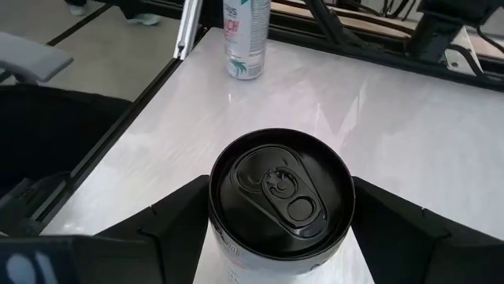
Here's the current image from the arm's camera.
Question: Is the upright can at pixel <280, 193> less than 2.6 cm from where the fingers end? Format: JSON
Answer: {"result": true}

